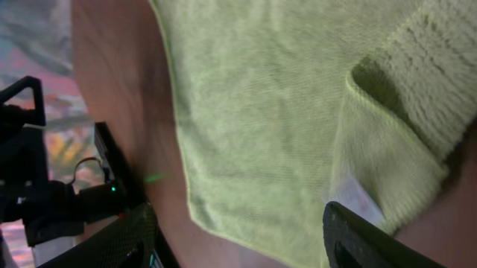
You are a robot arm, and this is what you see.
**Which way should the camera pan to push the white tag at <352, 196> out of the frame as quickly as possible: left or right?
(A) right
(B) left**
(B) left

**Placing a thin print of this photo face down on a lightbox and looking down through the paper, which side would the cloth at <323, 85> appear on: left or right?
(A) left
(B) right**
(A) left

